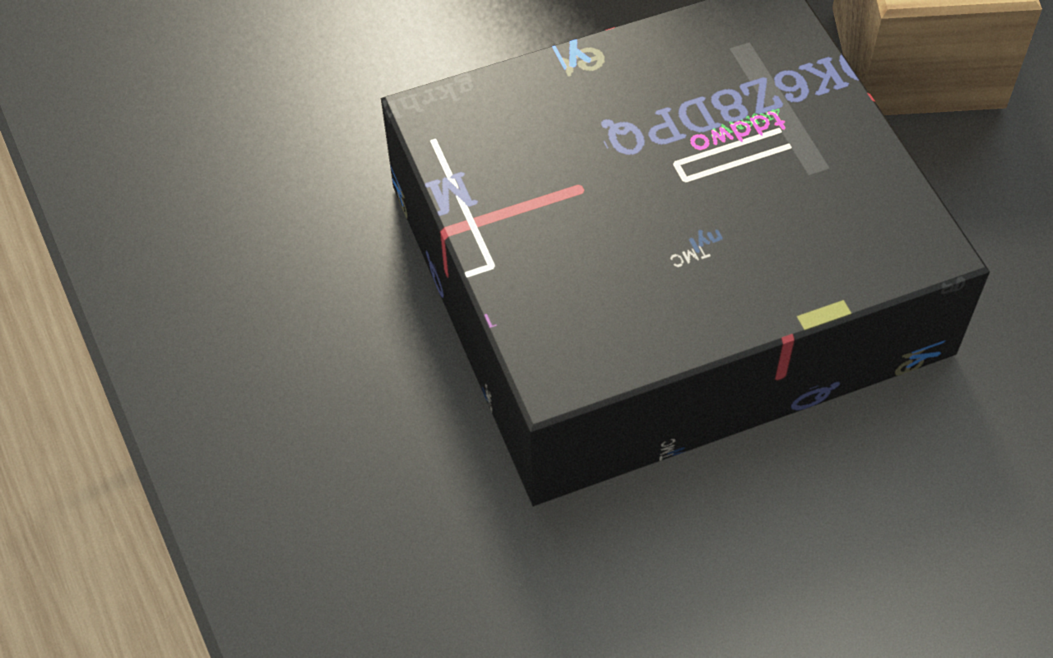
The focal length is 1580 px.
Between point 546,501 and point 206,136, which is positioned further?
point 206,136

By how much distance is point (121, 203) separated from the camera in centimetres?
31.6

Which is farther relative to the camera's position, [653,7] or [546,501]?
[653,7]

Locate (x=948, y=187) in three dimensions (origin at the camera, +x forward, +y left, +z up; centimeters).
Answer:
(31.5, -8.4, 2.8)

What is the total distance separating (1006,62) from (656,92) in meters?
0.07

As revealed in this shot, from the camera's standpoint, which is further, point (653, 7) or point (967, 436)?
point (653, 7)

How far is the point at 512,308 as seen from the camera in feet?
0.88

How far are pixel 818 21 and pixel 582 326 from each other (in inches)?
3.28

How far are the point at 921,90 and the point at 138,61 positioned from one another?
16.4cm

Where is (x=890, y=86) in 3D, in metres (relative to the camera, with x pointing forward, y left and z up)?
(0.317, -0.073, 0.049)

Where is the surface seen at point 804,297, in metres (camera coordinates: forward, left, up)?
(0.267, -0.047, 0.005)

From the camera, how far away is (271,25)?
0.34 metres

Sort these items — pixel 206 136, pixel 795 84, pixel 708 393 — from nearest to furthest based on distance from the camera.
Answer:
pixel 708 393, pixel 795 84, pixel 206 136

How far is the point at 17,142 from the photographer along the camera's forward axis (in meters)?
0.33

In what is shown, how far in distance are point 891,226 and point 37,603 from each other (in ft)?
3.34

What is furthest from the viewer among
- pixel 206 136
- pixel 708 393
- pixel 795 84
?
pixel 206 136

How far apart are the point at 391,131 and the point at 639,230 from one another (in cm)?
5.3

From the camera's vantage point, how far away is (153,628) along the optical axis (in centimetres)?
116.0

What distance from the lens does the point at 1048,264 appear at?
305 millimetres

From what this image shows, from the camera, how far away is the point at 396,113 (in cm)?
29.1

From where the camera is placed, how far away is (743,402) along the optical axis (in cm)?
27.5

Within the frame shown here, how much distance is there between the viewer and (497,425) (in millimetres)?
286

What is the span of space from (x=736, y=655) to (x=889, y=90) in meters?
0.12
